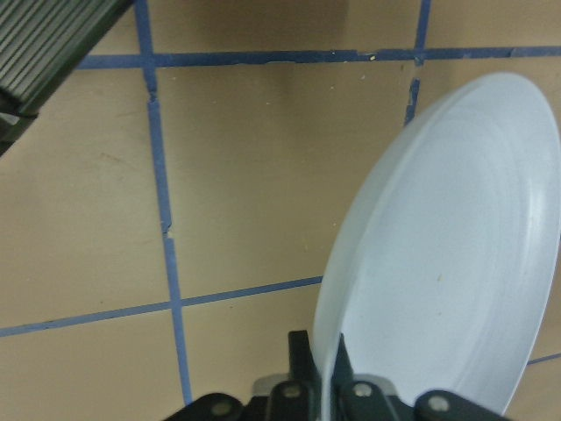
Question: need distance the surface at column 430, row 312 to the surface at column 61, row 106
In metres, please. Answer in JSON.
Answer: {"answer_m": 0.298}

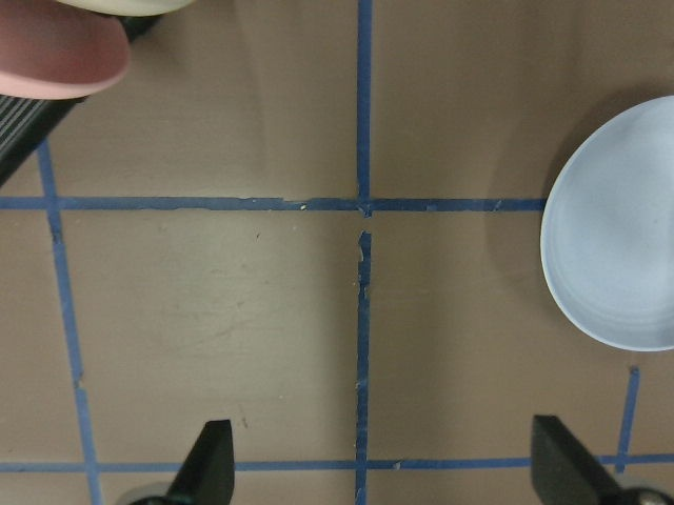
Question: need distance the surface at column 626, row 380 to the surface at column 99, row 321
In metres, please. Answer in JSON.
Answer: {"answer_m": 0.455}

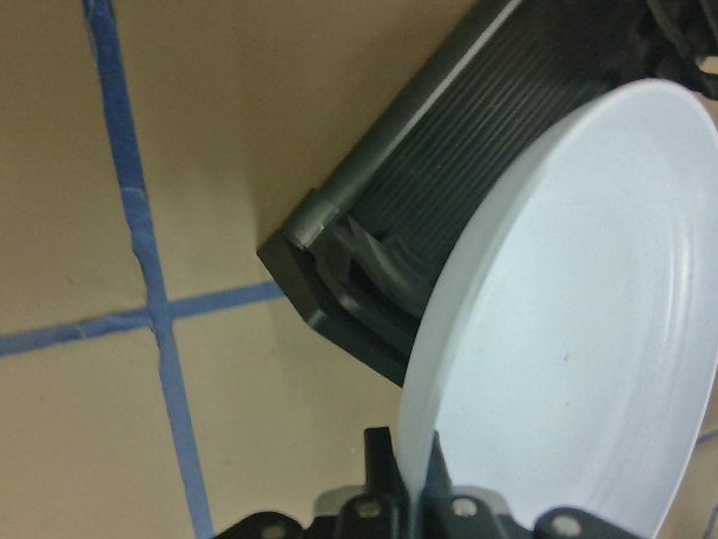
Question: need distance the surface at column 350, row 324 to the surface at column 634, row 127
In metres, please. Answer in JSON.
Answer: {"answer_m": 0.115}

